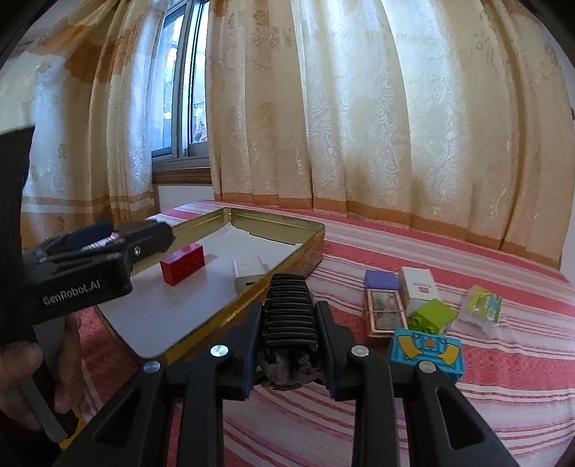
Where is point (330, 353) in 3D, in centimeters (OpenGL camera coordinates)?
(1.6, -4.3, -7.3)

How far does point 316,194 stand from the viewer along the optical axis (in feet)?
1.844

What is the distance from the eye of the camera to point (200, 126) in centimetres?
89.0

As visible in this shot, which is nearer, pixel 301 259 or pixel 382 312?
pixel 382 312

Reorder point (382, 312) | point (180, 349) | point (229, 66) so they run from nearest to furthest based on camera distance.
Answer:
point (180, 349) < point (382, 312) < point (229, 66)

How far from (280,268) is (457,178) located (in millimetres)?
439

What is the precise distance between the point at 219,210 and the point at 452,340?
39.0 centimetres

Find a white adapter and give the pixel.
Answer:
(249,276)

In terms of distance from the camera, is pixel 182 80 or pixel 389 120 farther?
pixel 182 80

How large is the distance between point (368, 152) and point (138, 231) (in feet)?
1.590

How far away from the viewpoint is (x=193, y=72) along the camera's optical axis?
0.798 m

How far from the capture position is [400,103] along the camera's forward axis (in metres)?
0.381

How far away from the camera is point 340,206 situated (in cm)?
54.4

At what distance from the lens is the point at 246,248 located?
13.91 inches

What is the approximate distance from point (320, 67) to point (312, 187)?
1.016ft

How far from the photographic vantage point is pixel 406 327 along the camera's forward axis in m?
0.174

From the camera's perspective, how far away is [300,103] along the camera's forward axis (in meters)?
0.488

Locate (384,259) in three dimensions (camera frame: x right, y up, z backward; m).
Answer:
(0.155, -0.039, -0.340)

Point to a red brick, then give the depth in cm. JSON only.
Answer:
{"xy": [183, 269], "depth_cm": 26.4}
